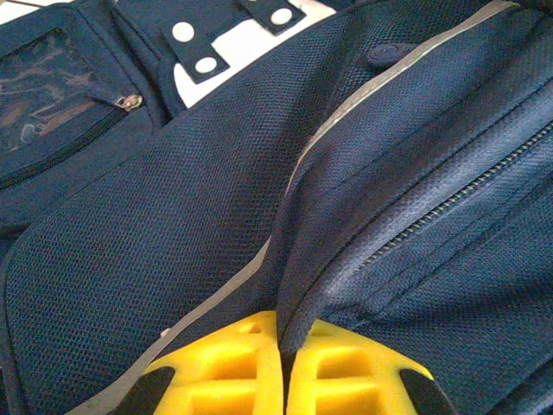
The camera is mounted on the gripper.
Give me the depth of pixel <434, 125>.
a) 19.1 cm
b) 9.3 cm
b) 9.3 cm

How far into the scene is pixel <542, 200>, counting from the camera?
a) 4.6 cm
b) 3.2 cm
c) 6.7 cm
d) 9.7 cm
d) 9.7 cm

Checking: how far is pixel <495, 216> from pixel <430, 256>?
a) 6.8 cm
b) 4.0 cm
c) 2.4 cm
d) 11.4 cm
c) 2.4 cm

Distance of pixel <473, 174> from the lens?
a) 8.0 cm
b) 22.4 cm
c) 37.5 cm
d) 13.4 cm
a) 8.0 cm

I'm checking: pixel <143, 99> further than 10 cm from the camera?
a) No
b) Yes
b) Yes

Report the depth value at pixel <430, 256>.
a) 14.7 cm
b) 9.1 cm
b) 9.1 cm

